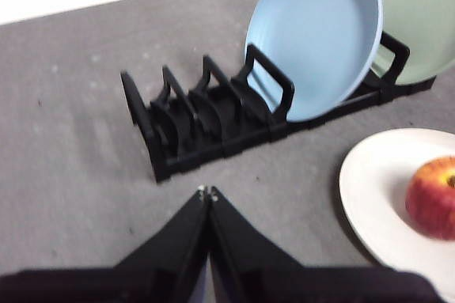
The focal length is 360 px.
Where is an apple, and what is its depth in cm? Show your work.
Pixel: (434, 196)
Edges: (430, 160), (430, 235)
Apparent size = 235 - 160 = 75 px
Actual size ~ 6.6 cm
Distance from the camera = focal length * actual size / apparent size = 360 * 6.6 / 75 = 31.7 cm
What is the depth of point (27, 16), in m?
0.700
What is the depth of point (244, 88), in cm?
47.5
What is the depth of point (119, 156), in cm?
43.1
